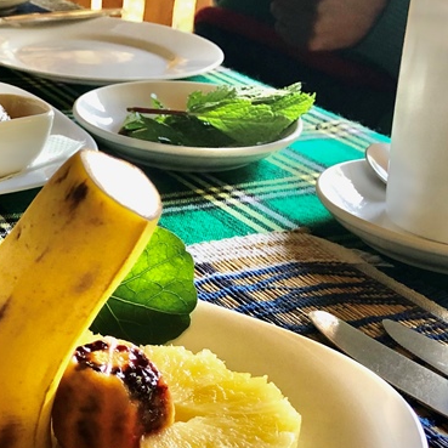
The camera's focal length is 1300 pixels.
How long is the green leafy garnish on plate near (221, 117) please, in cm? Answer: 11.5 cm.
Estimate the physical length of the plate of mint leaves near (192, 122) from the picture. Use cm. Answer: 13.4 cm.
